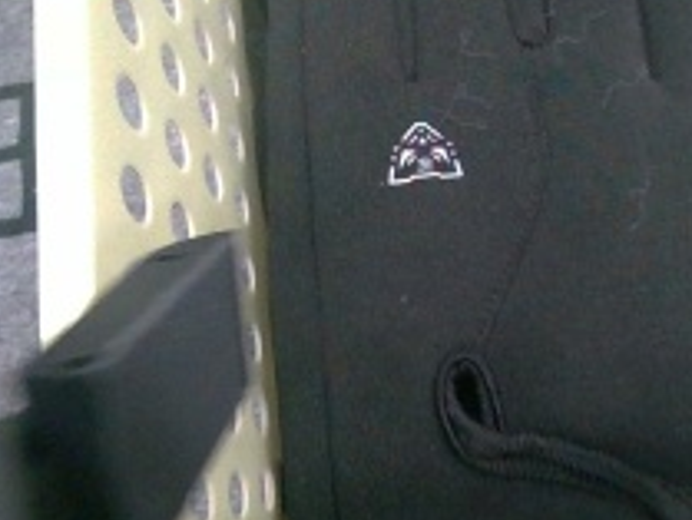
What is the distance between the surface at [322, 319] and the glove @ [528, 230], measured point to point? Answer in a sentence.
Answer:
I'd say 43 mm.
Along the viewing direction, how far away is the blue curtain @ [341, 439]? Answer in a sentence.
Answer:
No blue curtain in view, so I can't say.
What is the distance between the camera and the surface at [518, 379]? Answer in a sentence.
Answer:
The camera is 128 mm from the surface at [518, 379].
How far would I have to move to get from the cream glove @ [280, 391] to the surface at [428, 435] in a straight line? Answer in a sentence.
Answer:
I can't see the cream glove here.
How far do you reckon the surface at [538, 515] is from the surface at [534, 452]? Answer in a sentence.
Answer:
They're about 11 mm apart.
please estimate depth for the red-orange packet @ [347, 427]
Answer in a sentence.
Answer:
I can't find the red-orange packet in this picture.
